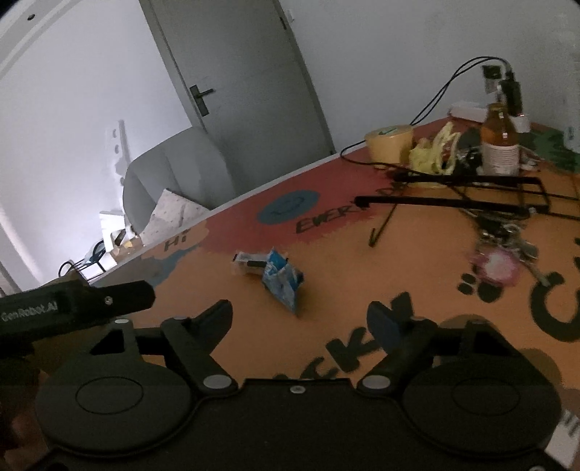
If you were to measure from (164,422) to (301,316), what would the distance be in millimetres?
192

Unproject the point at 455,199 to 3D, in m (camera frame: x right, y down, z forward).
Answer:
(0.169, -0.042, 0.255)

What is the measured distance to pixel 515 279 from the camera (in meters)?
0.165

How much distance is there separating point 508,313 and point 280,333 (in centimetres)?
18.4

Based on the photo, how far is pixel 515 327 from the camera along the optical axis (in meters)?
0.137

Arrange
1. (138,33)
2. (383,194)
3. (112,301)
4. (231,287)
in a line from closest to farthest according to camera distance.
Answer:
(112,301)
(231,287)
(383,194)
(138,33)

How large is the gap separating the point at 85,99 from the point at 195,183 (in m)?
1.396

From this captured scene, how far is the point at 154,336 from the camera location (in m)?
0.078

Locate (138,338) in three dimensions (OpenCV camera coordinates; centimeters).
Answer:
(-5.4, 3.3, 7.5)

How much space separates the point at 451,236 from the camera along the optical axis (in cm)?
23.4

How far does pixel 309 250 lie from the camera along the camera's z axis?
0.299 meters

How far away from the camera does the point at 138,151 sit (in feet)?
5.264

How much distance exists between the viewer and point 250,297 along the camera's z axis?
270 millimetres

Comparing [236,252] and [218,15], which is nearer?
[236,252]

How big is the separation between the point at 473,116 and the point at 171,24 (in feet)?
6.194

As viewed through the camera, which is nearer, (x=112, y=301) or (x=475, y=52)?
(x=112, y=301)

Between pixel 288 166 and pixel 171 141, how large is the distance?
1099 mm

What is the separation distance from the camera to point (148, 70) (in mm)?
1375

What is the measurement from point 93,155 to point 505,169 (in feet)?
7.245

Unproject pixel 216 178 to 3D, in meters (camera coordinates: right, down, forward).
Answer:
(-0.306, -0.226, 0.969)

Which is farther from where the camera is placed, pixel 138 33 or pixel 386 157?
pixel 138 33

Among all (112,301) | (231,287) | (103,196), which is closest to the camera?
(112,301)

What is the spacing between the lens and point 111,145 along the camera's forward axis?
59.36 inches
